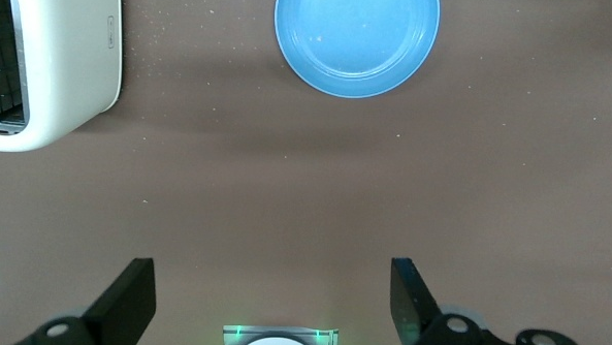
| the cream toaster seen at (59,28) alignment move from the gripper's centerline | Left 0.210 m, then up 0.123 m. |
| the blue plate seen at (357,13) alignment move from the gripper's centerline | Right 0.082 m, then up 0.158 m. |
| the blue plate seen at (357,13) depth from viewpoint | 0.498 m. |
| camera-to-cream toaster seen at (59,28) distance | 0.363 m. |
